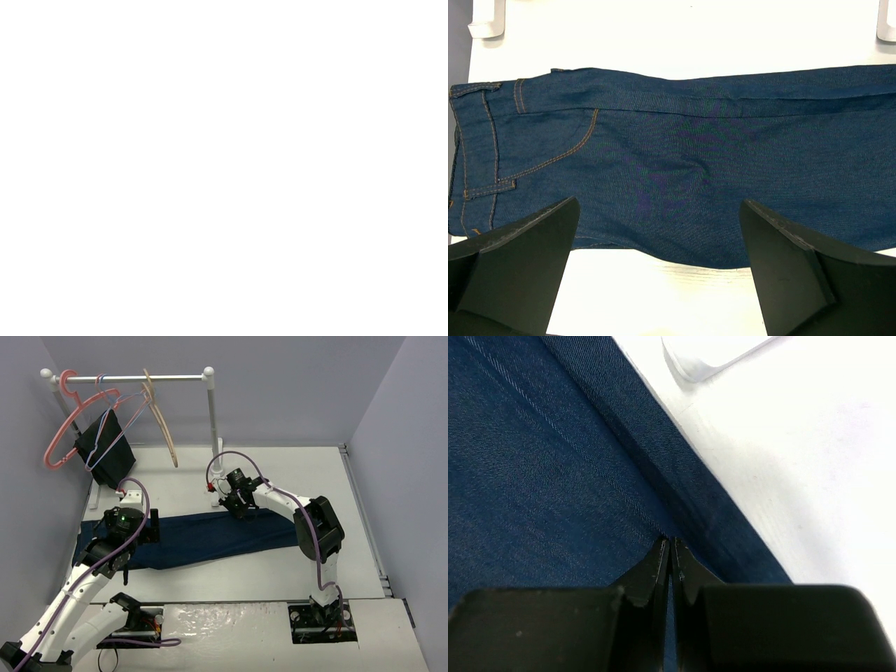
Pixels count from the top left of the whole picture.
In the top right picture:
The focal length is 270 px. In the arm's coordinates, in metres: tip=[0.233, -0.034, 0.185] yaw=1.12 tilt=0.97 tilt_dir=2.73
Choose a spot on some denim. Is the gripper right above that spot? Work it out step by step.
Denim: at (715, 161)
Spot straight below the gripper: (674, 200)
Offset right in the image ≈ 0.046 m
Offset up in the image ≈ 0.045 m
Image right, in the arm's axes = (cos(yaw), sin(yaw)) = (cos(1.12), sin(1.12)) = (0.436, 0.900)
Image up, in the arm's axes = (-sin(yaw), cos(yaw)) = (-0.900, 0.436)
Move = offset right × image right + offset up × image up = 0.046 × (0.436, 0.900) + 0.045 × (-0.900, 0.436) = (-0.020, 0.061) m
New position = tip + move = (0.233, -0.034) + (-0.020, 0.061) = (0.213, 0.027) m
Distance to move = √((-0.020)² + 0.061²) = 0.064 m
Lined up (within 0.02 m)? 0.064 ≥ 0.02, so no
